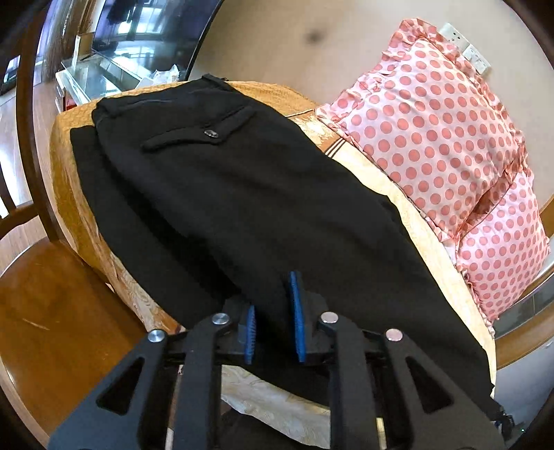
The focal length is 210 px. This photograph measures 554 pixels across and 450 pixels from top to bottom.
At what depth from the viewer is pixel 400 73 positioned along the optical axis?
0.336 m

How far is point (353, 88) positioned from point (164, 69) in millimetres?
609

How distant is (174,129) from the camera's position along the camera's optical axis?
0.153 metres

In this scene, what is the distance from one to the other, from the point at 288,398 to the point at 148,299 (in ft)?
0.368

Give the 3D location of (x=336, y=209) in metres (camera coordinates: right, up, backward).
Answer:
(0.052, 0.016, -0.178)

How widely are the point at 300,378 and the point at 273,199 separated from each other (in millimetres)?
122

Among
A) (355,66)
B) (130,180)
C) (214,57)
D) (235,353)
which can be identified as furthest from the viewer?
(214,57)

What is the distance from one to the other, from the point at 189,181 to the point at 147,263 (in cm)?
5.8

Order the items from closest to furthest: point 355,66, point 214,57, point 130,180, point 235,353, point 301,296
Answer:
point 235,353, point 301,296, point 130,180, point 355,66, point 214,57

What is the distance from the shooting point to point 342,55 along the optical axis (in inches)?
16.81

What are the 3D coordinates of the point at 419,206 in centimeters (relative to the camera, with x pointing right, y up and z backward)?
(33.6, 4.8, -41.9)

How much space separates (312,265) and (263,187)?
6.8cm

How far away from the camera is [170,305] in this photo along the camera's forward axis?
0.095 metres

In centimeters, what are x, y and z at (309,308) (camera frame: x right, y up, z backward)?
(1.4, -3.4, -8.3)

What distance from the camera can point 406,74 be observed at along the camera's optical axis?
1.075 ft

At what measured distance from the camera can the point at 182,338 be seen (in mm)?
65

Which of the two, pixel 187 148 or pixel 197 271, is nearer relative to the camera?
pixel 197 271

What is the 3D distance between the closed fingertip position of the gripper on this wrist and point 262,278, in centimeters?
3.0

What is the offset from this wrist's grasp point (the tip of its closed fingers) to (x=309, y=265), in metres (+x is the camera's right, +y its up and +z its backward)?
(0.022, 0.010, -0.008)

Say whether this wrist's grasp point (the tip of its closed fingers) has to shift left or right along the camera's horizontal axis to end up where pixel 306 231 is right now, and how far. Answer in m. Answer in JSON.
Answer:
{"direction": "right", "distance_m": 0.023}

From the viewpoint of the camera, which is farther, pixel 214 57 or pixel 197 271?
pixel 214 57

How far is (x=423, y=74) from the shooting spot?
1.003ft

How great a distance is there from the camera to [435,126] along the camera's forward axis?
337 millimetres

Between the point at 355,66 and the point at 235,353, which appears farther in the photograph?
the point at 355,66

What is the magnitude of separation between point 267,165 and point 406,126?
387 millimetres

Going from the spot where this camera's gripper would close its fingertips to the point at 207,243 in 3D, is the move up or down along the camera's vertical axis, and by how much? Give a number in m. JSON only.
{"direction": "up", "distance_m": 0.027}

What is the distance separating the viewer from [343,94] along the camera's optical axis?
17.45 inches
